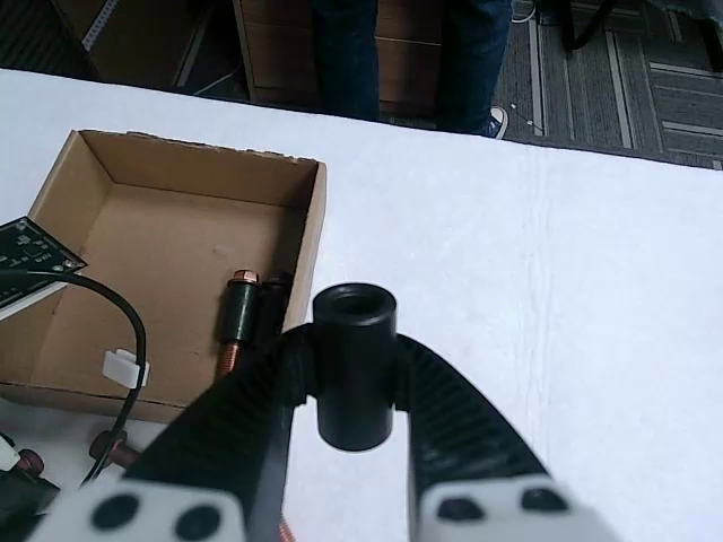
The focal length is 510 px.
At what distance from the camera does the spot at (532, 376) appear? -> Approximately 30.0 cm.
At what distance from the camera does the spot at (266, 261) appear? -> Approximately 32.8 cm.
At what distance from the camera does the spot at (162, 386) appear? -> Approximately 28.6 cm.
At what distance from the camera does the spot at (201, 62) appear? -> Approximately 127.0 cm.
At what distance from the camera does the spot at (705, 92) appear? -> Approximately 129.4 cm.
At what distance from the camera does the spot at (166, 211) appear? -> Approximately 34.1 cm.
